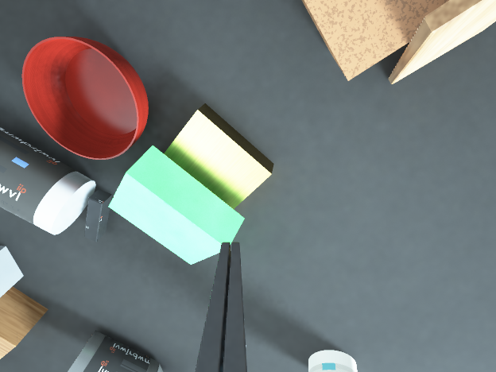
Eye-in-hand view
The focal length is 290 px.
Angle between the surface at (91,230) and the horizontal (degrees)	0 deg
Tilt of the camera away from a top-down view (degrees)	31 deg
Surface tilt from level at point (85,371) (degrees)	45 deg
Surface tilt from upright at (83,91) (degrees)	90 deg
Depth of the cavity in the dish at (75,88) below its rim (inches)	1 inch
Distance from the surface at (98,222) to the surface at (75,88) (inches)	5 inches
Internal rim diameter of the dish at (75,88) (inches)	3 inches
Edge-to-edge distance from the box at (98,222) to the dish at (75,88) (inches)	2 inches
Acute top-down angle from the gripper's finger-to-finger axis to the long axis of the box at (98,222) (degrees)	67 deg
